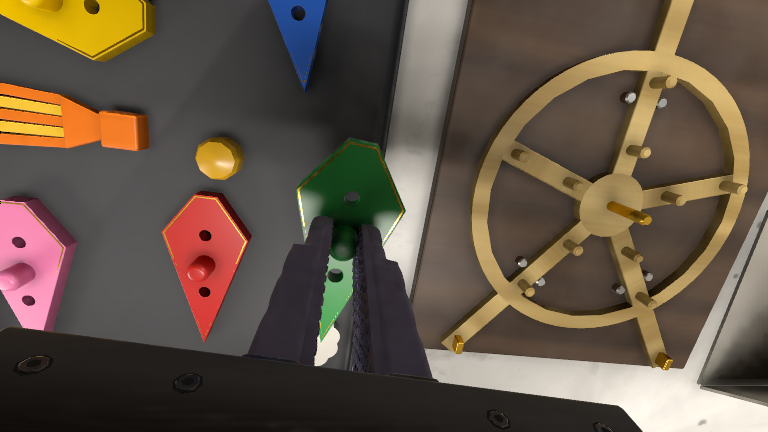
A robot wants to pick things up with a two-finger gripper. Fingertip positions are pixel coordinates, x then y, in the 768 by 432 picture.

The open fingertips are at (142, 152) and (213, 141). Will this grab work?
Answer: No

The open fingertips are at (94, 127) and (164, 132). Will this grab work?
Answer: Yes

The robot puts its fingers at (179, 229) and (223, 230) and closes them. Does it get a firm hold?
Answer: No

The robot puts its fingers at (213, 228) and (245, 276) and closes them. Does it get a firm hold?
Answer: No

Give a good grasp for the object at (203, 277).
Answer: [[182, 249], [224, 279]]

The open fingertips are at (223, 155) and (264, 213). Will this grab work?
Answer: No

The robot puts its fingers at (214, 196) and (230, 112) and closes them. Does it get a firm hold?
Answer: Yes

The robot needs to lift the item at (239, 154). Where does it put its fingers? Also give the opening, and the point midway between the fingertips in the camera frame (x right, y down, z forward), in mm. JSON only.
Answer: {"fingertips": [[204, 123], [242, 187]], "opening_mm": 51, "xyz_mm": [-116, -43, 265]}

